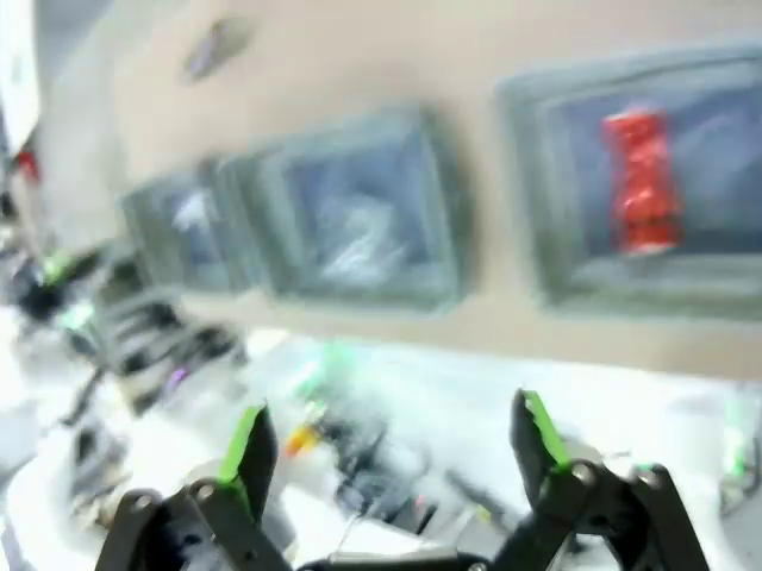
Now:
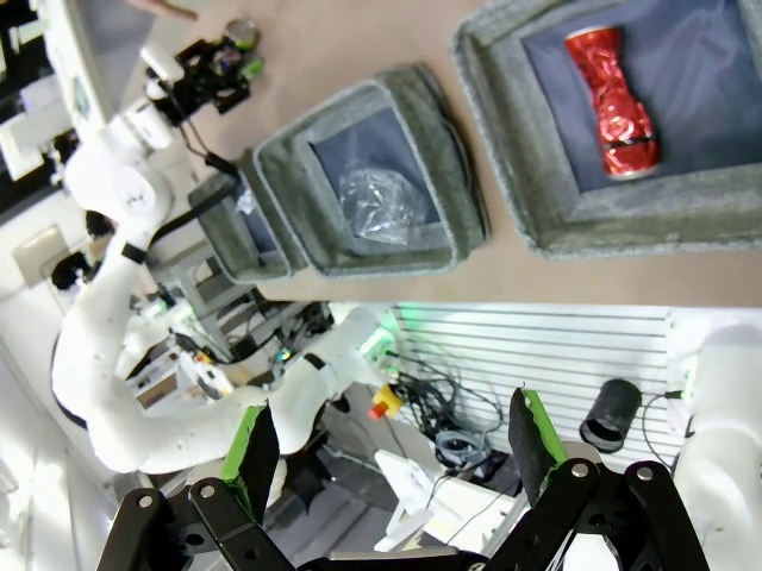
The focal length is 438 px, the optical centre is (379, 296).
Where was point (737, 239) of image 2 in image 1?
[743, 319]
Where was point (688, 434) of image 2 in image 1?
hidden
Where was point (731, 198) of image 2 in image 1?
[725, 281]
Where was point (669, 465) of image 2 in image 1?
hidden
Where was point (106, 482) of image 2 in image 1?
out of view
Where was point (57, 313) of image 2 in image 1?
out of view
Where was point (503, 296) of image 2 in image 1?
[475, 348]
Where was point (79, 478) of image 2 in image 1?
out of view
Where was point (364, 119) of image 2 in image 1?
[365, 146]
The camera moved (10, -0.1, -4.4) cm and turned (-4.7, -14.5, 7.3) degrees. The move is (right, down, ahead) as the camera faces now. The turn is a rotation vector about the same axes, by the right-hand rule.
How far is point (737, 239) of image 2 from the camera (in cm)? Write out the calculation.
Same point in image 1: (743, 319)
Lens distortion: too large to triangulate
Depth by eye ≈ 23.1 cm
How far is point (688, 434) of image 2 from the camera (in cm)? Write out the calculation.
Same point in image 1: hidden, so can't triangulate
Depth by eye ≈ 39.1 cm
